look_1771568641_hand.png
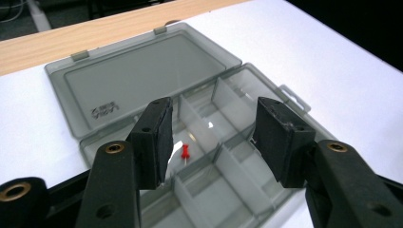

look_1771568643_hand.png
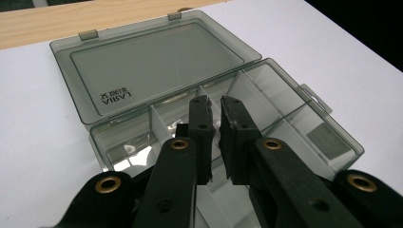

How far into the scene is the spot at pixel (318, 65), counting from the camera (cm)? 31.2 cm
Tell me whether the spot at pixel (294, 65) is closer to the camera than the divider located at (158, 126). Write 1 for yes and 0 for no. 0
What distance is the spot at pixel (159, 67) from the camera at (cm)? 23.3 cm
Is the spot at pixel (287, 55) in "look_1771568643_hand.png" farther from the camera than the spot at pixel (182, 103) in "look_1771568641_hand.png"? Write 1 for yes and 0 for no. 1
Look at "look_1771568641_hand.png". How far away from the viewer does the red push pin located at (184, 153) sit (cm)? 20.4 cm
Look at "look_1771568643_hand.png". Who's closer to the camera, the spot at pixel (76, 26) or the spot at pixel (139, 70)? the spot at pixel (139, 70)
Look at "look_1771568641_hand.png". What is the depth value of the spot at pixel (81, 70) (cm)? 24.8 cm
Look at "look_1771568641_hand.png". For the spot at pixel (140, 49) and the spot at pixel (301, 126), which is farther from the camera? the spot at pixel (140, 49)
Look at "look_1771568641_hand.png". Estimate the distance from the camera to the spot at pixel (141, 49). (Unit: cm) 28.2 cm
